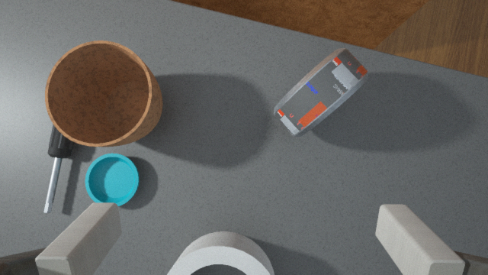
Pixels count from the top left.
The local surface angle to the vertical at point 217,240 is 0°.
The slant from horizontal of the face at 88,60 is 85°.
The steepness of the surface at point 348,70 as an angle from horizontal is 22°.
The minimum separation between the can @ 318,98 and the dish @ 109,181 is 5.8 inches.
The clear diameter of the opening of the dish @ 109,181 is 1.8 inches.
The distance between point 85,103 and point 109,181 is 3.2 inches.
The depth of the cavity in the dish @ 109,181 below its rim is 0.4 inches.
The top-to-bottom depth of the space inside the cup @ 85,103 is 2.6 inches.
